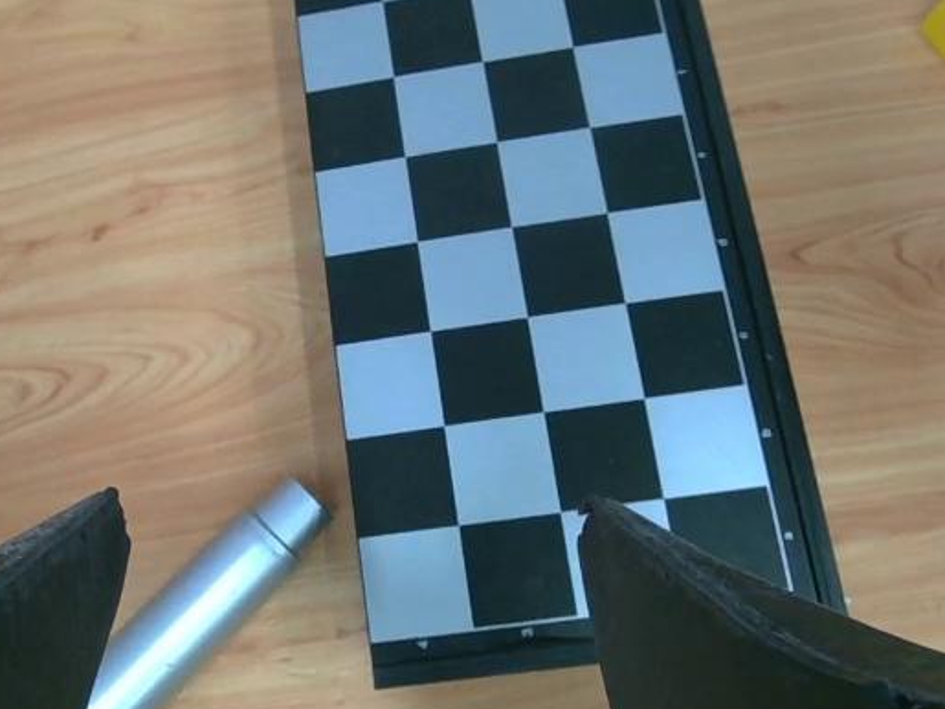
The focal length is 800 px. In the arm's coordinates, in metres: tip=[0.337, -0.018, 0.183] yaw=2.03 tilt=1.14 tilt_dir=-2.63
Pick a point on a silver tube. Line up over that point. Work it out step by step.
Silver tube: pixel (200, 623)
Where the gripper would land: (397, 562)
Gap right in the picture ~ -0.073 m
Gap up in the picture ~ -0.021 m
Picture right, in the arm's axes = (cos(yaw), sin(yaw)) = (cos(2.03), sin(2.03)) = (-0.443, 0.896)
Picture up, in the arm's axes = (-sin(yaw), cos(yaw)) = (-0.896, -0.443)
Move = gap right * picture right + gap up * picture up = -0.073 * (-0.443, 0.896) + (-0.021) * (-0.896, -0.443) = (0.051, -0.056) m
Target = tip + move = (0.337, -0.018) + (0.051, -0.056) = (0.388, -0.074) m
Distance to move = sqrt(0.051**2 + (-0.056)**2) = 0.076 m
Lined up before the move (within 0.02 m)? 0.076 >= 0.02, so no
